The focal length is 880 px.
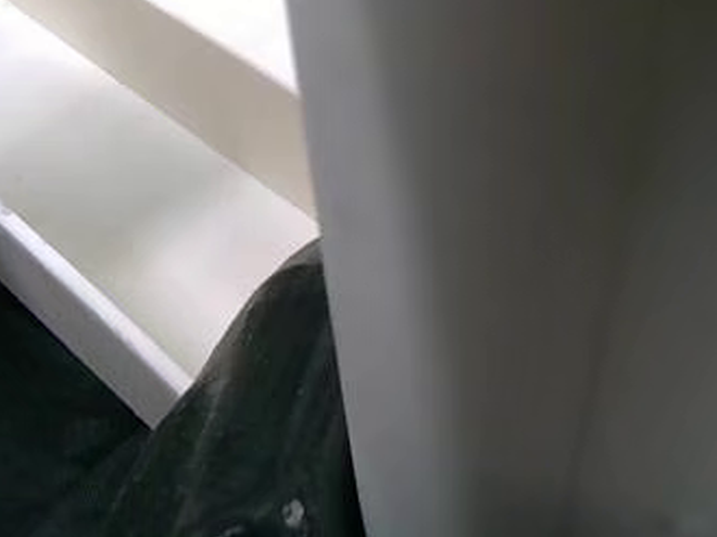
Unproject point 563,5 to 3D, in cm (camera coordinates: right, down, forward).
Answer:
(1.1, -1.5, 4.7)

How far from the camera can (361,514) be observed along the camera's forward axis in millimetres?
68

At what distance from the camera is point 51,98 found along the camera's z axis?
0.21m

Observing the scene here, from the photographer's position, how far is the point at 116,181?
0.19 m

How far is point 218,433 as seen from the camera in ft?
0.21

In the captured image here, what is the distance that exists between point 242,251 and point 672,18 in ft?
0.44

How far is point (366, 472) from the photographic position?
6.6cm

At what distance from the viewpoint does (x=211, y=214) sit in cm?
17.9

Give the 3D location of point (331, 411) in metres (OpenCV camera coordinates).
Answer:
(-0.002, 0.010, 0.065)

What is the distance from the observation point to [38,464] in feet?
0.48

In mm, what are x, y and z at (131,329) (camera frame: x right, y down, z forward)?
(-33, 8, 137)

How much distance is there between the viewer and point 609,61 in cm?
4.8

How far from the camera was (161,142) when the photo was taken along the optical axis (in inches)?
7.67
